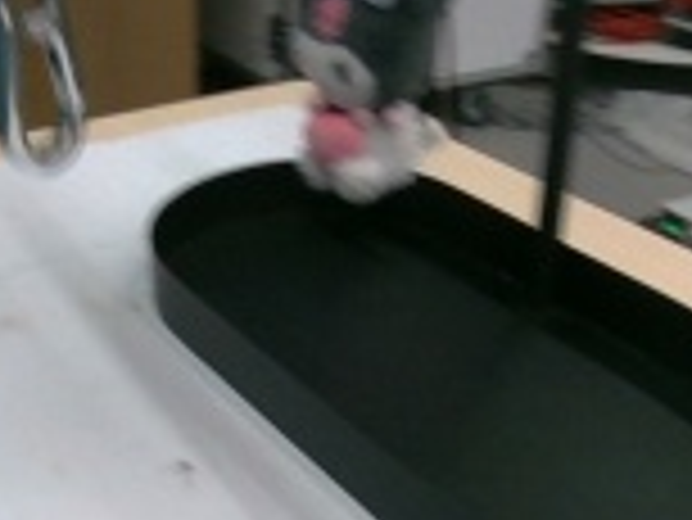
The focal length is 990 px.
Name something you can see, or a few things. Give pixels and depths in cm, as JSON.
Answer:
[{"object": "small plush keychain toy", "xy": [364, 20], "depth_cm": 42.3}, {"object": "metal carabiner", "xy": [38, 20], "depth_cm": 21.2}]

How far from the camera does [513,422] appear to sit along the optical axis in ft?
1.20

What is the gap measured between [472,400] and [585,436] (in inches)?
1.75

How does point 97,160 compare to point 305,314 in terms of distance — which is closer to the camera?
point 305,314

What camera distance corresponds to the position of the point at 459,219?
1.569ft

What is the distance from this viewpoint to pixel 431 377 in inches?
15.36

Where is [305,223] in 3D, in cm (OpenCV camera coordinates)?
(-2.1, -1.8, 50.8)

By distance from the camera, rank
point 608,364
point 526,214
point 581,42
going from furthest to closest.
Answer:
point 526,214, point 608,364, point 581,42

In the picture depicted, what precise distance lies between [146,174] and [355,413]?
25.2 centimetres

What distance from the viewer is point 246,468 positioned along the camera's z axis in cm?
33.6

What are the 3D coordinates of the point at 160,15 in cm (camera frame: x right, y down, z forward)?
(-39.4, -51.2, 210.8)

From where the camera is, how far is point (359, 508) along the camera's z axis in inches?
12.61

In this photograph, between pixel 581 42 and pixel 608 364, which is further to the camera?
pixel 608 364

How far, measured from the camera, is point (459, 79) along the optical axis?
8.774 ft

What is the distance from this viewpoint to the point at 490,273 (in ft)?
1.51

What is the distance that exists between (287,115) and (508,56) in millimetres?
2183

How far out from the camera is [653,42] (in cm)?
278.5

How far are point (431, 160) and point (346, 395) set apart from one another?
0.29 m
